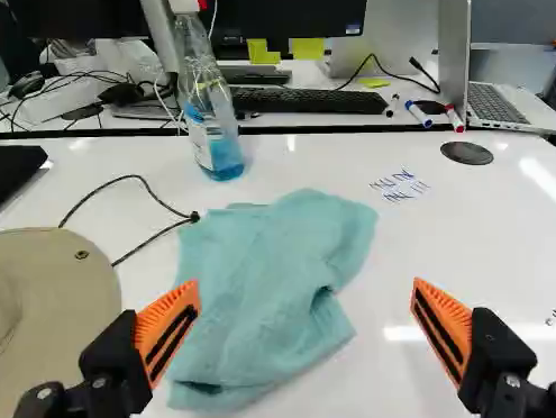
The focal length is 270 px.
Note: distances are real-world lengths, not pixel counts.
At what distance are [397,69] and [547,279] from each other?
77.1 centimetres

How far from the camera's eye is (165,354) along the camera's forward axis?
142 millimetres

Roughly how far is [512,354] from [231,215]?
29.8 centimetres

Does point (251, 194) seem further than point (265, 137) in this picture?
No

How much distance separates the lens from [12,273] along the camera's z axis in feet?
0.96

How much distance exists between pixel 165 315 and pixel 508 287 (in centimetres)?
32.2

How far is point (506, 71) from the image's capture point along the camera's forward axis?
6.541 feet

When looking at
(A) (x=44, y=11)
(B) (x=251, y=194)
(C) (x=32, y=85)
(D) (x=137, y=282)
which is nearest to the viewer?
(D) (x=137, y=282)

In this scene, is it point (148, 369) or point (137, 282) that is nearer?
point (148, 369)

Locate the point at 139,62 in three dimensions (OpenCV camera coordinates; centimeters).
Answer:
(-31.1, -33.0, 66.2)

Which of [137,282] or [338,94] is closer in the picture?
[137,282]

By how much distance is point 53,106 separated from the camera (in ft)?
2.09

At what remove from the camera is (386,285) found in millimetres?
269

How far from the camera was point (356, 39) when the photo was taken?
2.508 feet

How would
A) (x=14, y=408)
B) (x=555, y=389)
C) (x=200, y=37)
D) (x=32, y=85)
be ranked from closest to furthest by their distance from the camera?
(x=555, y=389)
(x=14, y=408)
(x=200, y=37)
(x=32, y=85)

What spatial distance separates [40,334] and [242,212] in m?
0.22

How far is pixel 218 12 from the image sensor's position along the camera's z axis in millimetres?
550

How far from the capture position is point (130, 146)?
0.54 m

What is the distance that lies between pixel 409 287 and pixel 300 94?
1.731 ft

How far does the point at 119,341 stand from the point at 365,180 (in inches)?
15.33

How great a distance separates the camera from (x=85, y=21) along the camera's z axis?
55.1 cm

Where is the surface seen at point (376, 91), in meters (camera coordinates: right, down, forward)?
(0.272, -0.321, 0.742)

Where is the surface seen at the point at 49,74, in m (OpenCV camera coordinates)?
(-0.532, -0.312, 0.690)
